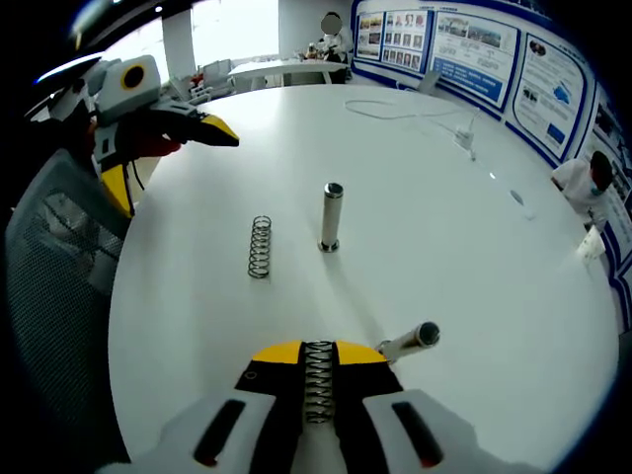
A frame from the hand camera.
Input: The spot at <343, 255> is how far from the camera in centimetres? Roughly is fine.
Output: 16
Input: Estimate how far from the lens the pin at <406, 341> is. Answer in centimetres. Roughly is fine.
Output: 8
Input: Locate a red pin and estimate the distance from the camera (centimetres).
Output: Not in frame.
